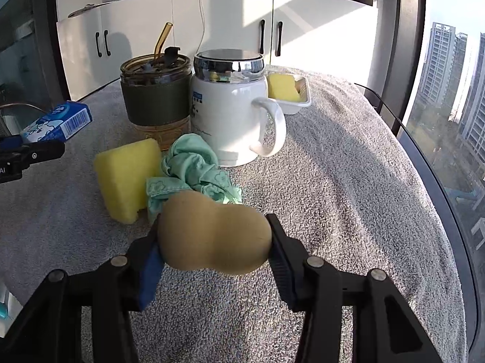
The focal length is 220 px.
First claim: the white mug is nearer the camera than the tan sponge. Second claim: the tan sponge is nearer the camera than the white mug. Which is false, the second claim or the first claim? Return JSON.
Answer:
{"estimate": "the first claim"}
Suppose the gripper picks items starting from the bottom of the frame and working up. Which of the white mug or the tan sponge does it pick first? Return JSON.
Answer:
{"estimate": "the tan sponge"}
